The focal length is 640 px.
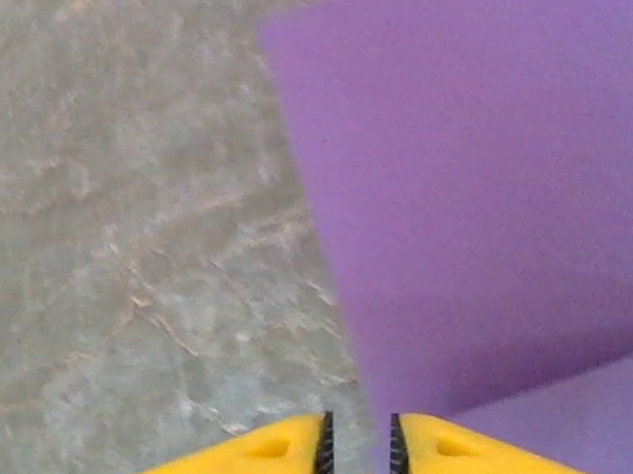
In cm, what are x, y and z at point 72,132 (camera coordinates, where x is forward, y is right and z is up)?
(31.8, -11.8, 5.1)

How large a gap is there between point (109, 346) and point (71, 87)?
0.434 feet

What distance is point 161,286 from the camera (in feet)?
0.86

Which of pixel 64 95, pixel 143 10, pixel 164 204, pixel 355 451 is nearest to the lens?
pixel 355 451

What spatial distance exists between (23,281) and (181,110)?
5.39 inches

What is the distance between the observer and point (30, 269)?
33.1 centimetres

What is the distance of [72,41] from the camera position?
1.076 feet

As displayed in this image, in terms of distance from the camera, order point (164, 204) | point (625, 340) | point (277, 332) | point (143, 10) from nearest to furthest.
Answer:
point (625, 340) < point (277, 332) < point (164, 204) < point (143, 10)

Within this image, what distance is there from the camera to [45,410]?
0.31 m

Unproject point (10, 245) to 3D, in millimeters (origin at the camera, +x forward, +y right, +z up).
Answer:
(348, -160, -4)

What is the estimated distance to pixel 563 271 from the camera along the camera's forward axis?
0.479 ft

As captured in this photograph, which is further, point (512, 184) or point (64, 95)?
point (64, 95)

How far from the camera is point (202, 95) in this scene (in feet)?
0.85

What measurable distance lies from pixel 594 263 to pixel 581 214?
0.038 ft

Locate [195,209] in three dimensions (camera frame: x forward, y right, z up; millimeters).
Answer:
(254, -47, 11)

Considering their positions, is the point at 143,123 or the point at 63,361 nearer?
the point at 143,123

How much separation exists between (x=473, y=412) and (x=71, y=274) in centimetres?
21.5

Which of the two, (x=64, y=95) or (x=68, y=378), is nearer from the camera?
(x=68, y=378)

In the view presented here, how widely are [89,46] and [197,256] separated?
0.450ft

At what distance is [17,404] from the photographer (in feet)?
1.07

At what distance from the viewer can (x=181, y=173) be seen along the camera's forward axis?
262 millimetres

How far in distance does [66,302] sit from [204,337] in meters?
0.10

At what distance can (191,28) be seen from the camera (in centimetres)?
26.7
